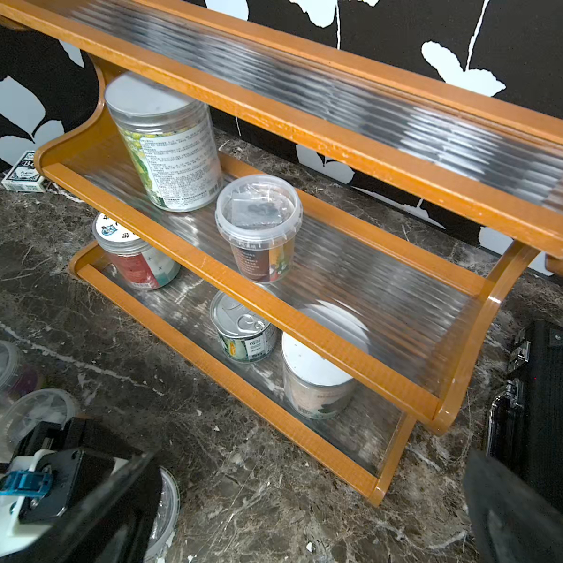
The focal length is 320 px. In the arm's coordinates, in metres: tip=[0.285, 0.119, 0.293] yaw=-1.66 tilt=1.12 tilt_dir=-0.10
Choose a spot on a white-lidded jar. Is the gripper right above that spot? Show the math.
White-lidded jar: pixel (163, 122)
Where the gripper would land: (298, 526)
Offset right in the picture: about -0.123 m
Offset up in the picture: about 0.244 m
Picture right, in the arm's axes = (cos(yaw), sin(yaw)) = (cos(-1.66), sin(-1.66)) = (-0.089, -0.996)
Picture up, in the arm's axes = (-sin(yaw), cos(yaw)) = (0.996, -0.089)
Move = offset right * picture right + offset up * picture up = -0.123 * (-0.089, -0.996) + 0.244 * (0.996, -0.089) = (0.254, 0.101) m
Target = tip + move = (0.285, 0.119) + (0.254, 0.101) = (0.539, 0.220) m
Length of the move = sqrt(0.254^2 + 0.101^2) = 0.273 m
Lined up (within 0.02 m)? 0.273 >= 0.02, so no
